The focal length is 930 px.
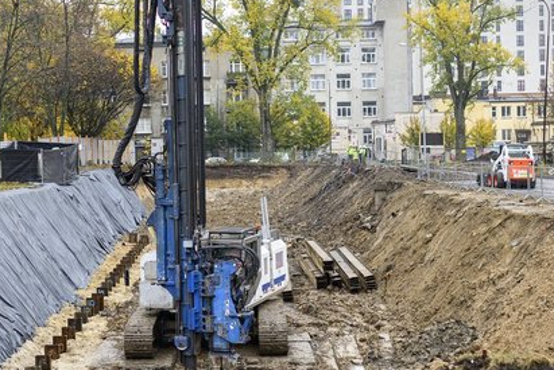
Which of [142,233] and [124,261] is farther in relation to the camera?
[142,233]

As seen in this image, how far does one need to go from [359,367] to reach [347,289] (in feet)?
22.7

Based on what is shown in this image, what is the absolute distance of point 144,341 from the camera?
13842mm

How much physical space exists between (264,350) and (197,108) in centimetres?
377

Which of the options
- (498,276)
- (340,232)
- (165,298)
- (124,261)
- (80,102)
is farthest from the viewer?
(80,102)

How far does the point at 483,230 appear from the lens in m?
19.1

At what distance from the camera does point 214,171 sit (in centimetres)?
5802

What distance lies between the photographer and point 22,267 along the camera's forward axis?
18209mm

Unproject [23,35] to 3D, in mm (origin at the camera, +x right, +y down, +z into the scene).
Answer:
(-13464, -7952, 48259)

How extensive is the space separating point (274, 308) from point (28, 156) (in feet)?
68.8

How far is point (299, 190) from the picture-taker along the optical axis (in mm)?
47804

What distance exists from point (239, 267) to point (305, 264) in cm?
986

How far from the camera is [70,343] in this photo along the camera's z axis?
612 inches

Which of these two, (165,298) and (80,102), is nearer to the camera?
(165,298)

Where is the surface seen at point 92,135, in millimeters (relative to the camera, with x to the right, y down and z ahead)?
(-10962, -2957, 54416)

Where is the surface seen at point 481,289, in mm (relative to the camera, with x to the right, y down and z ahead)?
(3493, 1796, 16449)

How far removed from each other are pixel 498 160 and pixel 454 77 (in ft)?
96.0

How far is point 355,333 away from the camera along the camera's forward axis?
54.1 feet

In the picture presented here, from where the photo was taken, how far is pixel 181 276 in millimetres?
13581

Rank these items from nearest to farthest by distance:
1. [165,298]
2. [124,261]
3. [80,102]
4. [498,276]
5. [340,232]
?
[165,298]
[498,276]
[124,261]
[340,232]
[80,102]

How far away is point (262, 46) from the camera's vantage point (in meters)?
57.7

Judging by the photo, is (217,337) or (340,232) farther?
(340,232)

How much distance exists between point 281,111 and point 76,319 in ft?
178
